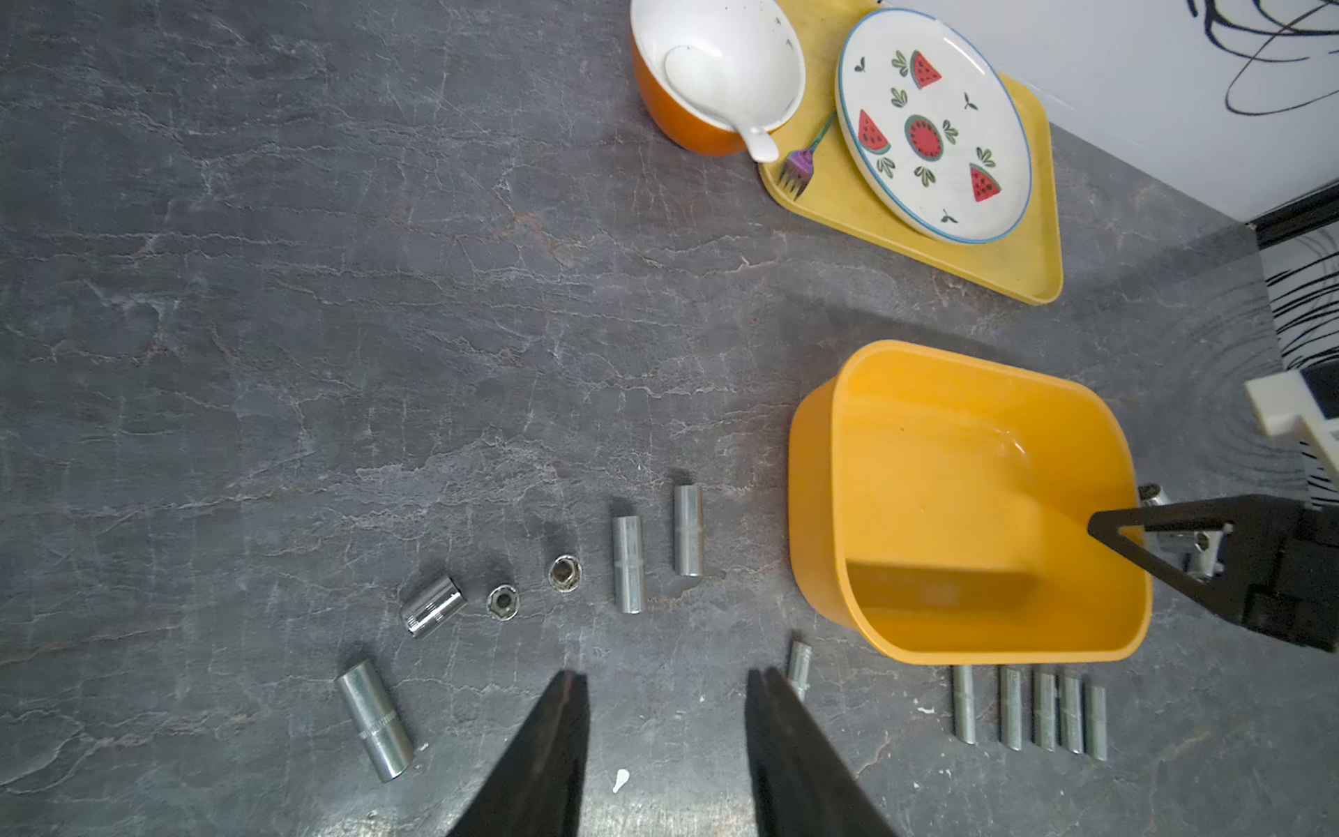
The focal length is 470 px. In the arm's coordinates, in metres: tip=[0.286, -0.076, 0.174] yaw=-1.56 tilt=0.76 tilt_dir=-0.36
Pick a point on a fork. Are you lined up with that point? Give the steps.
Fork: pixel (797, 169)
Going straight down, the gripper lands at: (562, 598)
Gap right in the image ~ 0.157 m
Gap up in the image ~ 0.281 m
Image right, in the arm's axes = (cos(yaw), sin(yaw)) = (cos(-1.56), sin(-1.56)) = (0.011, -1.000)
Image up, in the arm's axes = (-sin(yaw), cos(yaw)) = (1.000, 0.011)
Move = gap right * image right + gap up * image up = 0.157 * (0.011, -1.000) + 0.281 * (1.000, 0.011) = (0.283, -0.154) m
Goal = tip + move = (0.286, -0.076) + (0.283, -0.154) = (0.569, -0.230) m
Length of the move = sqrt(0.283**2 + (-0.154)**2) = 0.322 m
Lined up (within 0.02 m)? 0.322 >= 0.02, so no
